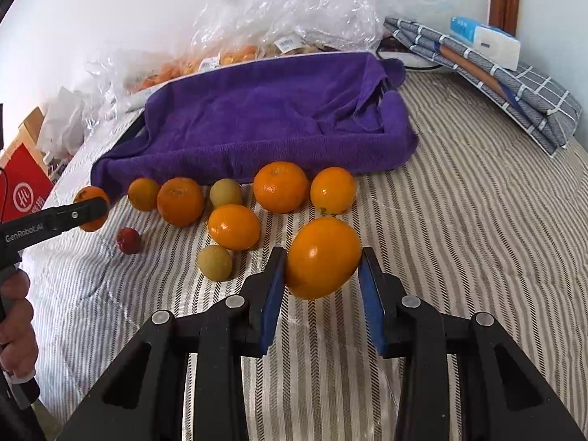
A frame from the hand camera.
**Which way could the smooth orange near (322, 257) slide in the image and risk hitting the small red fruit near (129, 240), left or right?**
Left.

**If the arm slides the pale yellow-green fruit near (214, 262) to the left in the image, does that move it toward or away from the smooth orange near (322, 257)?**
Away from.

**Would a gripper entering from the left border of the photo reach the folded grey checked cloth near (500, 84) sooner than one entering from the right border?**
No.

**Looking at a transparency of this image from its reverse side, is the folded grey checked cloth near (500, 84) to the right or left?**
Left.

